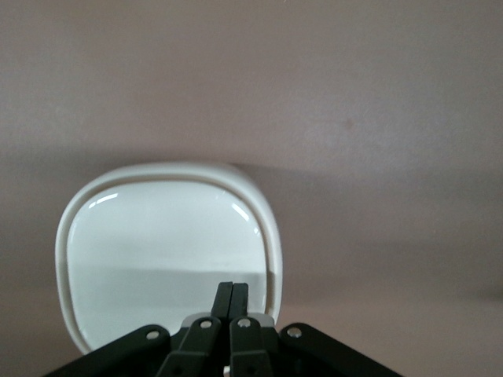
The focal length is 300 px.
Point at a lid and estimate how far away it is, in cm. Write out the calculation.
Position in the image: (151, 236)
Endpoints: (57, 268), (277, 230)
Size in pixels = sqrt((277 - 57)^2 + (268 - 230)^2) = 223 px
Actual size ≈ 13.1 cm
Depth = focal length * actual size / size in pixels = 300 * 13.1 / 223 = 17.6 cm
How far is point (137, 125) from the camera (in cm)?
29.0
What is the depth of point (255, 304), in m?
0.178
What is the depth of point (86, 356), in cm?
9.1
